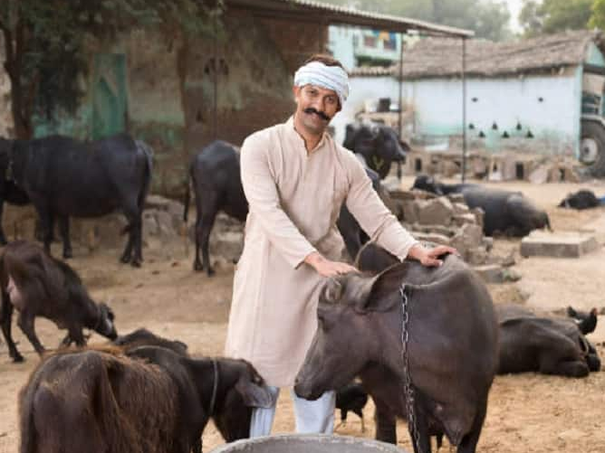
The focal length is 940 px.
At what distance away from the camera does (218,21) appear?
46.6 ft

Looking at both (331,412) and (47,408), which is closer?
(47,408)

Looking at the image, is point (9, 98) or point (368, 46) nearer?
point (9, 98)

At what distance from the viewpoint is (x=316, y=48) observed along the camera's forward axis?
1756cm

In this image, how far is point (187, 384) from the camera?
170 inches

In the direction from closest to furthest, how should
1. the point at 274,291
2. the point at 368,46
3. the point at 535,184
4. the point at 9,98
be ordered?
the point at 274,291 → the point at 9,98 → the point at 535,184 → the point at 368,46

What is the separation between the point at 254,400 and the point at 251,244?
2.38 ft

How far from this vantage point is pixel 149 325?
29.7ft

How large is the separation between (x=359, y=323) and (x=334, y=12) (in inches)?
493

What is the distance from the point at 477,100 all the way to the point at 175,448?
96.9 feet

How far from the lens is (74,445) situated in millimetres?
3490

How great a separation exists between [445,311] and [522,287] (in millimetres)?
7042

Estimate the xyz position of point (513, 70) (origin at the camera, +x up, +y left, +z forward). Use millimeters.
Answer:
(5247, -7052, 31285)

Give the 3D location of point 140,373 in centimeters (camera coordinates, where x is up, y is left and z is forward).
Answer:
(-61, 66, 385)

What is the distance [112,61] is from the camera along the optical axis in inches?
571

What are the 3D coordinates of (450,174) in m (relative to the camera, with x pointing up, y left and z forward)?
(1.69, -4.84, 30.56)

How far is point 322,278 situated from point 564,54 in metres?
28.6

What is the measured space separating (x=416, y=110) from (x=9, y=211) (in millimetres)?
21898

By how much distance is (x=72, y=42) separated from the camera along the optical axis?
1331 cm

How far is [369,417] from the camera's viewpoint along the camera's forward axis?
6138 mm

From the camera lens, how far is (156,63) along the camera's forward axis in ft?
49.5

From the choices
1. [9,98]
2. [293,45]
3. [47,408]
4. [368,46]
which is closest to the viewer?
[47,408]

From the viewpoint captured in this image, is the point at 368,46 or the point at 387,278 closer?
the point at 387,278
